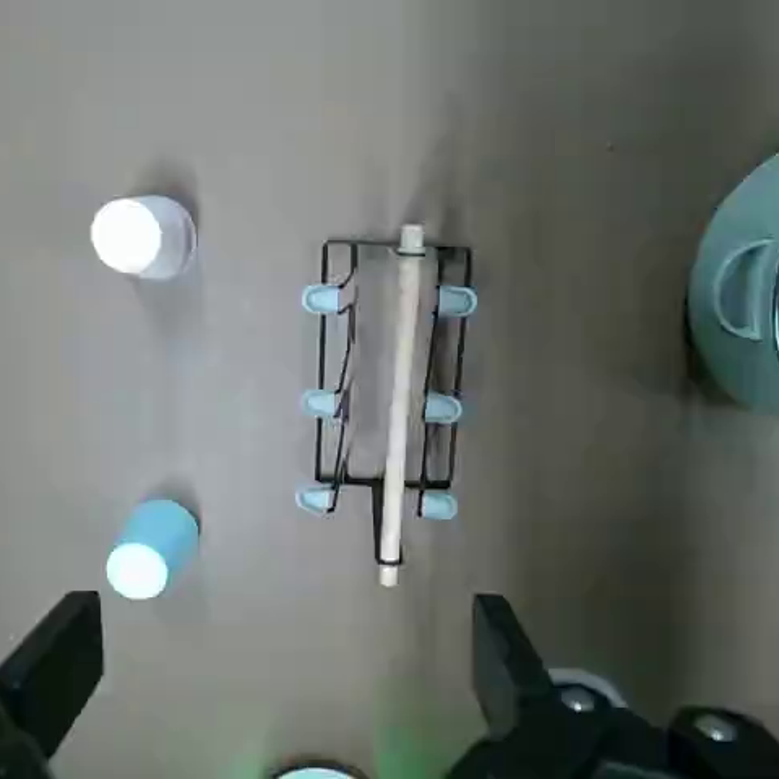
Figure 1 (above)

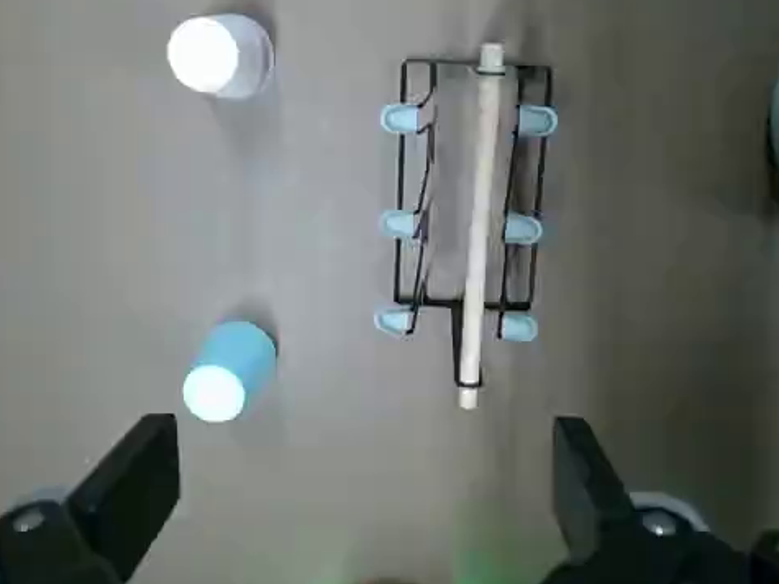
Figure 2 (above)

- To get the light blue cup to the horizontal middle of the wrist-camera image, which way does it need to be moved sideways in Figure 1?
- right
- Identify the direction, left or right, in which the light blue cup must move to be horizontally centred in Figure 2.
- right
